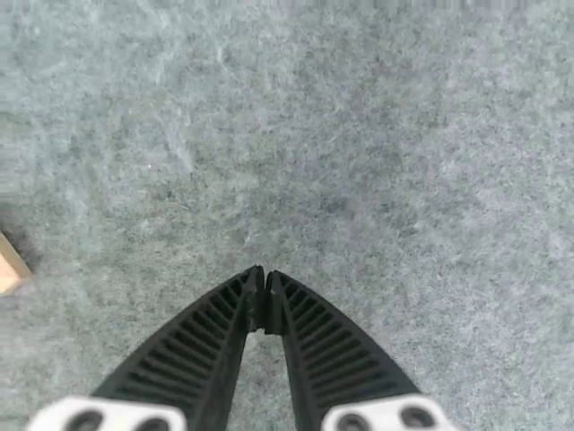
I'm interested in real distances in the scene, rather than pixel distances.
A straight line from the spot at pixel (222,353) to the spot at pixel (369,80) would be 5.0 inches long.
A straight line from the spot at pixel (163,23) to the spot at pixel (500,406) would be 8.3 inches long.
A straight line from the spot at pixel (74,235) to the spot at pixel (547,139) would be 7.9 inches long.
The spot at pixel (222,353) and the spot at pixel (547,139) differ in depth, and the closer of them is the spot at pixel (222,353).
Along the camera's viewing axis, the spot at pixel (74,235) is 6.2 inches out.
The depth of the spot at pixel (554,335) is 7.1 inches.
